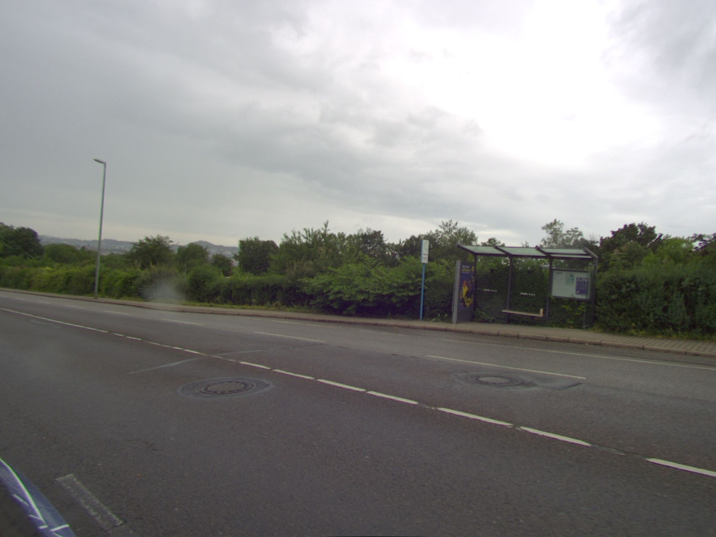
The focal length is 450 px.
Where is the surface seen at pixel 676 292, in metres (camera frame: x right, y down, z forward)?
(9.74, 0.73, 13.23)

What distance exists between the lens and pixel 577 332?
523 inches

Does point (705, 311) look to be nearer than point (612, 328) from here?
Yes

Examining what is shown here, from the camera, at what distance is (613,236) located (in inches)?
2614

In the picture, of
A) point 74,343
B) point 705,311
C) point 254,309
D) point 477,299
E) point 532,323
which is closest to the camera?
point 74,343

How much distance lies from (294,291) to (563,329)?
13360mm

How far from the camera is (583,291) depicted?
1513 cm

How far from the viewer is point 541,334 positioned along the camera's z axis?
1352 centimetres

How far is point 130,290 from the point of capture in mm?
33890

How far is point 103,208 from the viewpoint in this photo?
113ft

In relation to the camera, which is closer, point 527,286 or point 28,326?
point 28,326

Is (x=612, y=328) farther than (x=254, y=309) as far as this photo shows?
No

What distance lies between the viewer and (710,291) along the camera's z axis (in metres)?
13.0

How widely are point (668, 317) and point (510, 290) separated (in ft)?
16.8

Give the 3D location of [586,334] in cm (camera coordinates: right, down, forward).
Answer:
(684, 192, 1309)

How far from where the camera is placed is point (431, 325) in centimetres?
1602

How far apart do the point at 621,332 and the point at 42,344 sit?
14.9m

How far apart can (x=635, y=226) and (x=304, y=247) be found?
195 feet

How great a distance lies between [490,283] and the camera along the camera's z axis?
17.4 m

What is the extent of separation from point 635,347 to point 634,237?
63.7m

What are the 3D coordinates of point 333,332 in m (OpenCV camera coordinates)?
(-0.64, 1.65, 11.83)

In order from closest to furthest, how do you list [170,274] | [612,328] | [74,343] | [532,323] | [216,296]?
[74,343]
[612,328]
[532,323]
[216,296]
[170,274]

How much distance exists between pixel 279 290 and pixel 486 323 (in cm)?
1174
